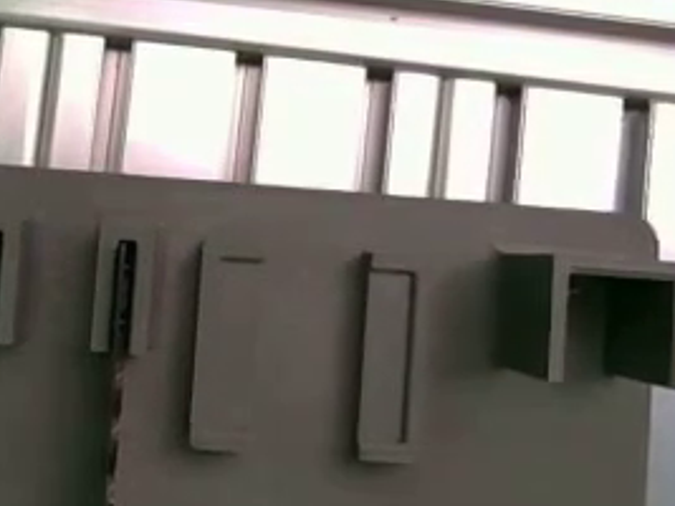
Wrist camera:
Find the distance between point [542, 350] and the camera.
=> 27.2 cm from the camera.
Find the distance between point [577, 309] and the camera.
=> 30.9 cm from the camera.
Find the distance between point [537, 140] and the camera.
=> 31.4 cm from the camera.
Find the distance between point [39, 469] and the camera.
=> 28.2 cm from the camera.
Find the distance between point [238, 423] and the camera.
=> 28.2 cm from the camera.
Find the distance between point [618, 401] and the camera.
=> 31.2 cm from the camera.
